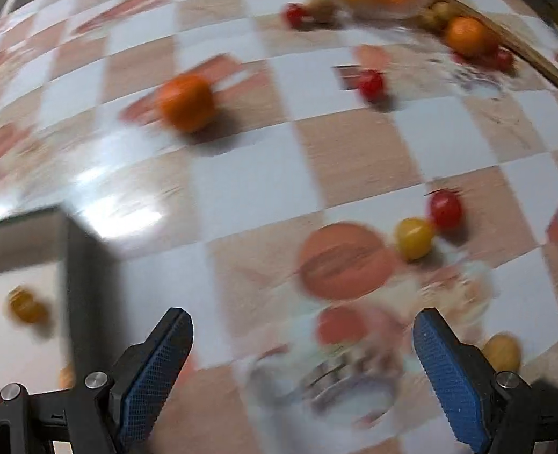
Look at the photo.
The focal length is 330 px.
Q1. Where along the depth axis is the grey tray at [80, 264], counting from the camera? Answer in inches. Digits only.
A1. 6.1

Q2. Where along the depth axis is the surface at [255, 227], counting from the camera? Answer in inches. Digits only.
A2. 7.0

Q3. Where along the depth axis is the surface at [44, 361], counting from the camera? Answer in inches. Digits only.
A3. 5.7

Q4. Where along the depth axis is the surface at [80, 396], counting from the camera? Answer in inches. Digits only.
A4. 2.6

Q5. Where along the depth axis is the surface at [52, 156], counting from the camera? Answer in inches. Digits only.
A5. 7.9

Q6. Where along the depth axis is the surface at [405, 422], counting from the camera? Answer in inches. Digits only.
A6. 5.4

